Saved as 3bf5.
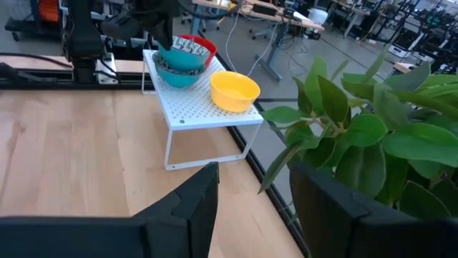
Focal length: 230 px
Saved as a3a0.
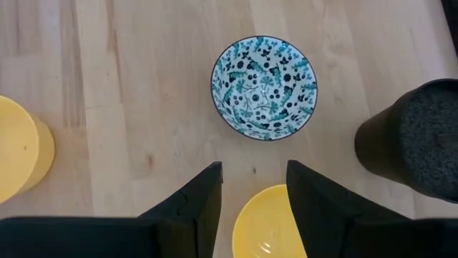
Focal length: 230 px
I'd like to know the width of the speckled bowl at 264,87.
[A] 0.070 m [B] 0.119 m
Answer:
B
